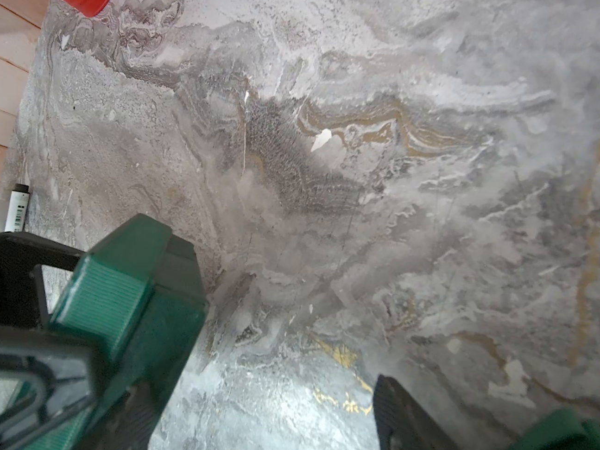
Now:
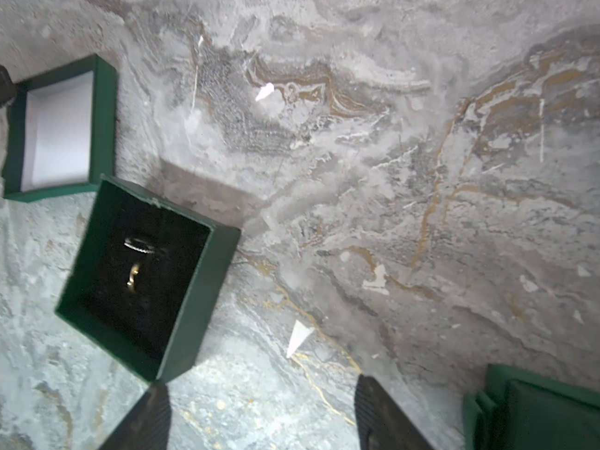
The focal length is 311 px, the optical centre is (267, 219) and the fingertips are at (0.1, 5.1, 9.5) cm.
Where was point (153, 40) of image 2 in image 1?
[201, 105]
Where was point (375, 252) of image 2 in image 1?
[502, 341]
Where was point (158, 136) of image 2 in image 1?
[211, 202]
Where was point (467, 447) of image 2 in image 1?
out of view
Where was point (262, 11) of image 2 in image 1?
[308, 51]
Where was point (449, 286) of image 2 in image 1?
out of view
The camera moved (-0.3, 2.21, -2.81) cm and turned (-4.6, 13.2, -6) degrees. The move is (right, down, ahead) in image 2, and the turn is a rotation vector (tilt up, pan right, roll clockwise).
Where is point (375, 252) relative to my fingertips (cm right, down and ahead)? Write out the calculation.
Same point in image 1: (502, 341)
Lens distortion: small
Without the rotation = (502, 341) rotated by (4.6, -13.2, 6) degrees = (390, 317)
Shift in y = 317 - 252 = 65 px
Pixels from centre = 317 - 219 = 98 px
Depth = (focal length * move down - pixels from centre * move ahead) / shift = (311 * 2.21 - 98 * (-2.81)) / 65 = (687.31 - (-275.38)) / 65 = 962.69 / 65 = 14.8 cm
Right of the camera = (x - centre x) * depth / focal length = (375 - 267) * 14.8 / 311 = 5.1 cm
Down from the camera = (y - centre y) * depth / focal length = (252 - 219) * 14.8 / 311 = 1.6 cm
From the fingertips = (right, down, depth) - fingertips = (5.1, 1.6, 14.8) - (0.1, 5.1, 9.5) = (5.0, -3.5, 5.3) cm
Between the fingers? no
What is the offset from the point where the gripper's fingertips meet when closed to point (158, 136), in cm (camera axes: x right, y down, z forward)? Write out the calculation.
Same point in image 1: (211, 202)
Lens distortion: small, but non-square pixels can throw off triangulation
Depth ~ 21.2 cm
Right of the camera ~ -7.4 cm
Down from the camera ~ -5.3 cm
From the fingertips = (right, down, depth) - fingertips = (-7.4, -5.3, 21.2) - (0.1, 5.1, 9.5) = (-7.5, -10.4, 11.7) cm
Between the fingers? no
